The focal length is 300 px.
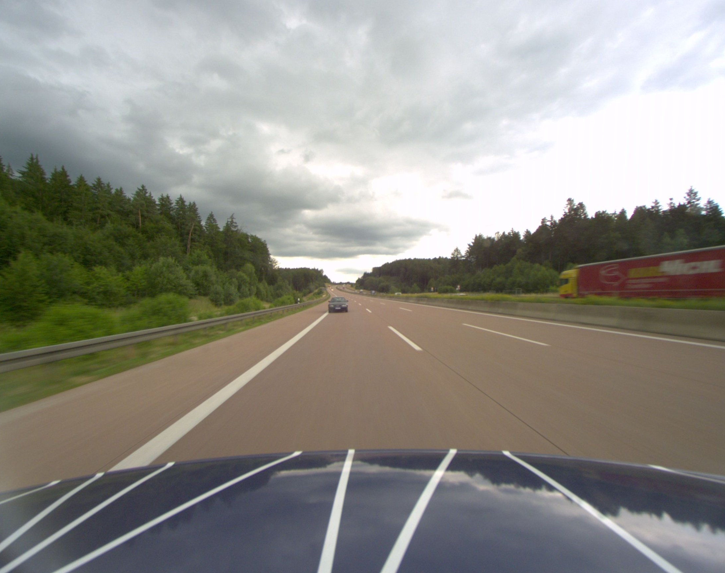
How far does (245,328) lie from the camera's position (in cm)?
1471

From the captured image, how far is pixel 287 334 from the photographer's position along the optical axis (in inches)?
511

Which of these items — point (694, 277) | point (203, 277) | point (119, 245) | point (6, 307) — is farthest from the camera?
point (203, 277)

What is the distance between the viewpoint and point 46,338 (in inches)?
321

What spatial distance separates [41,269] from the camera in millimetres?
31692

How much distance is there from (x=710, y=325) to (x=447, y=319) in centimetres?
1033

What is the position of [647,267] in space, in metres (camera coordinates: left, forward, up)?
(-20.68, 22.74, 1.30)

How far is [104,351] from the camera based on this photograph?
6464mm

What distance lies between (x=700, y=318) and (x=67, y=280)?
50952 millimetres

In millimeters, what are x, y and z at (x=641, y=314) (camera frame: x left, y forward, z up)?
(-9664, 10778, -977)

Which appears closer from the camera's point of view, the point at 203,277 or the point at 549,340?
the point at 549,340

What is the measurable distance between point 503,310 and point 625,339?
34.3 ft

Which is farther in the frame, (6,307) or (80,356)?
(6,307)

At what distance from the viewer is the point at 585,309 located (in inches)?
522

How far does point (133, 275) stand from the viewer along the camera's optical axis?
44825 millimetres

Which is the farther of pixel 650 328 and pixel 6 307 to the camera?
pixel 6 307

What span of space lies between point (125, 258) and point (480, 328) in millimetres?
61349

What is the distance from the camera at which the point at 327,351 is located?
888 cm

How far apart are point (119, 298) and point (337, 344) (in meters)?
43.9

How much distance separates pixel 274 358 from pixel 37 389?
4489 mm

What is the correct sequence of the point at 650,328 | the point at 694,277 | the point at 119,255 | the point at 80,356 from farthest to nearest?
the point at 119,255
the point at 694,277
the point at 650,328
the point at 80,356

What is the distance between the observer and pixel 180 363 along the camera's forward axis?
300 inches

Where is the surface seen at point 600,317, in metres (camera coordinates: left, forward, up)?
(-9.56, 12.45, -1.26)
